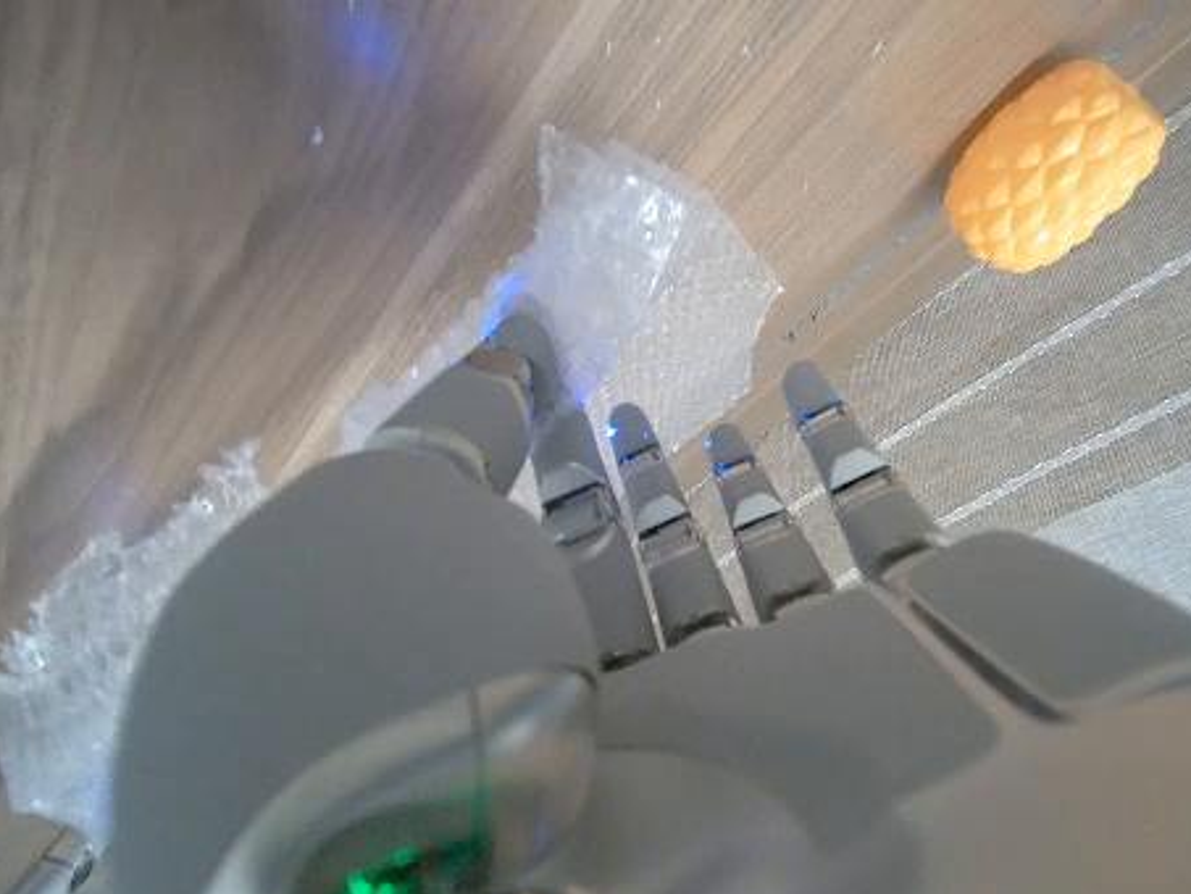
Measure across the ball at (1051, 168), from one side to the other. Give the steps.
True size ≈ 8.0 cm
Opposite edges: (998, 110), (1101, 222)
Size in the image = √((1101 - 998)² + (222 - 110)²) = 152 px
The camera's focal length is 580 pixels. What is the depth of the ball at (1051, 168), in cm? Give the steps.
Depth = focal length × true size / size in the image = 580 × 8.0 / 152 = 30.5 cm
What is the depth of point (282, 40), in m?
0.122
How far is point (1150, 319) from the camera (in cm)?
58.0
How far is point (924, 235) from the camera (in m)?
0.457
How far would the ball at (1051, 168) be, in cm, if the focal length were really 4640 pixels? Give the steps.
Depth = focal length × true size / size in the image = 4640 × 8.0 / 152 = 244.2 cm
